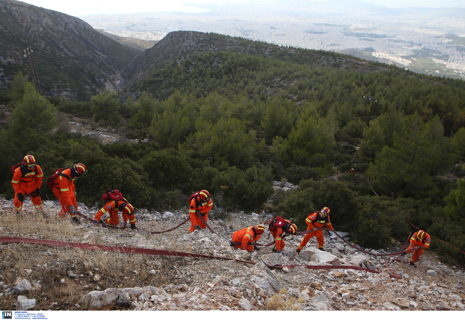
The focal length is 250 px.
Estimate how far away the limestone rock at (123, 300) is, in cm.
343.0
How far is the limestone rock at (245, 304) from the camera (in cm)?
375.0
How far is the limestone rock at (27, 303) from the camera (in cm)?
300.8
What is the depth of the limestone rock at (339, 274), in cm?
576.6
